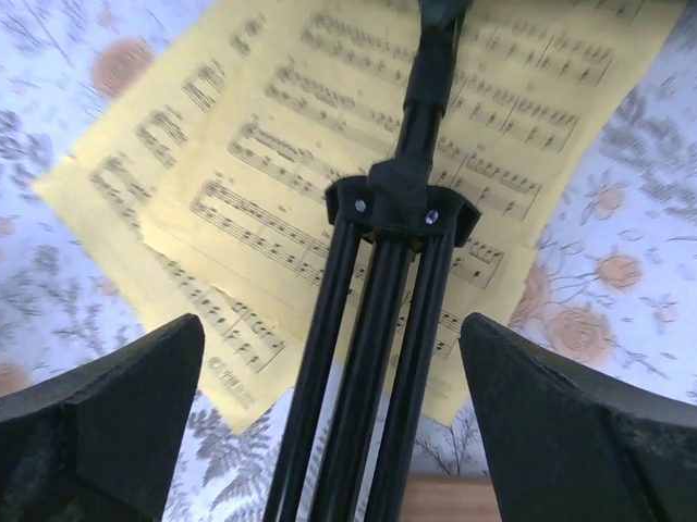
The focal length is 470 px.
Check the photo: how much farther is the spot at 258,306 than the legs near 368,359? No need to be exact.
Answer: 6 centimeters, approximately.
Find the real distance, not the image one, between the spot at 52,313 and the legs near 368,359. No need to be exact.
Answer: 21 centimeters
Depth to the spot at 384,225, please. No need to be exact.
Answer: Looks like 21 centimeters.
Going by depth from the camera, is the spot at 575,363 the nearer one relative to the spot at 52,313? Return a boolean.
Answer: True
